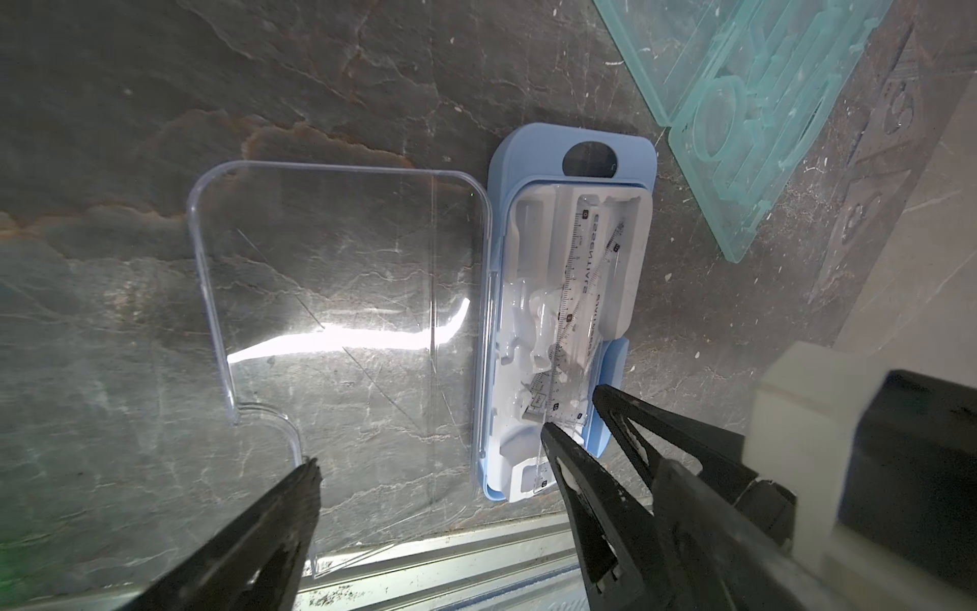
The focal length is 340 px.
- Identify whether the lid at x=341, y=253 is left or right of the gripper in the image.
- For the lid at x=341, y=253, it's left.
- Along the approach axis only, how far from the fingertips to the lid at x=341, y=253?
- 6.3 cm in the pointing direction.
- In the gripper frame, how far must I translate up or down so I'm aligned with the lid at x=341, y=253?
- A correction of 4.1 cm up.
